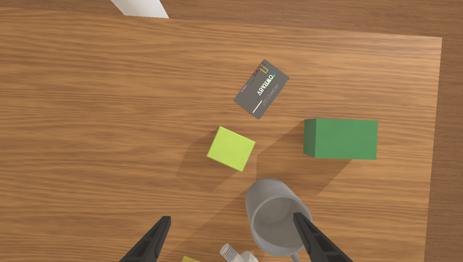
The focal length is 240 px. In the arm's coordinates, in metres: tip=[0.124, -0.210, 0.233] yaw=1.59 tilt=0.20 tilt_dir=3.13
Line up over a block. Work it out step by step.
Block: pixel (231, 149)
Where the gripper would land: (229, 167)
Offset right in the image ≈ 0.003 m
Offset up in the image ≈ 0.033 m
Image right, in the arm's axes = (cos(yaw), sin(yaw)) = (cos(1.59), sin(1.59)) = (-0.019, 1.000)
Image up, in the arm's axes = (-sin(yaw), cos(yaw)) = (-1.000, -0.019)
Move = offset right × image right + offset up × image up = 0.003 × (-0.019, 1.000) + 0.033 × (-1.000, -0.019) = (-0.033, 0.002) m
Target = tip + move = (0.124, -0.210) + (-0.033, 0.002) = (0.091, -0.208) m
Length of the move = √((-0.033)² + 0.002²) = 0.033 m
Lined up before moving (within 0.02 m)? 0.033 ≥ 0.02, so no
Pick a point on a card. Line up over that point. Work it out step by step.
Card: pixel (261, 89)
Where the gripper would land: (229, 167)
Offset right in the image ≈ 0.055 m
Offset up in the image ≈ 0.128 m
Image right, in the arm's axes = (cos(yaw), sin(yaw)) = (cos(1.59), sin(1.59)) = (-0.019, 1.000)
Image up, in the arm's axes = (-sin(yaw), cos(yaw)) = (-1.000, -0.019)
Move = offset right × image right + offset up × image up = 0.055 × (-0.019, 1.000) + 0.128 × (-1.000, -0.019) = (-0.129, 0.053) m
Target = tip + move = (0.124, -0.210) + (-0.129, 0.053) = (-0.005, -0.157) m
Length of the move = √((-0.129)² + 0.053²) = 0.139 m
Lined up before moving (within 0.02 m)? 0.139 ≥ 0.02, so no
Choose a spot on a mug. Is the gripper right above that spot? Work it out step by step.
Mug: pixel (275, 218)
Where the gripper would land: (229, 167)
Offset right in the image ≈ 0.074 m
Offset up in the image ≈ -0.086 m
Image right, in the arm's axes = (cos(yaw), sin(yaw)) = (cos(1.59), sin(1.59)) = (-0.019, 1.000)
Image up, in the arm's axes = (-sin(yaw), cos(yaw)) = (-1.000, -0.019)
Move = offset right × image right + offset up × image up = 0.074 × (-0.019, 1.000) + (-0.086) × (-1.000, -0.019) = (0.085, 0.076) m
Target = tip + move = (0.124, -0.210) + (0.085, 0.076) = (0.209, -0.134) m
Length of the move = √(0.085² + 0.076²) = 0.114 m
Lined up (within 0.02 m)? 0.114 ≥ 0.02, so no
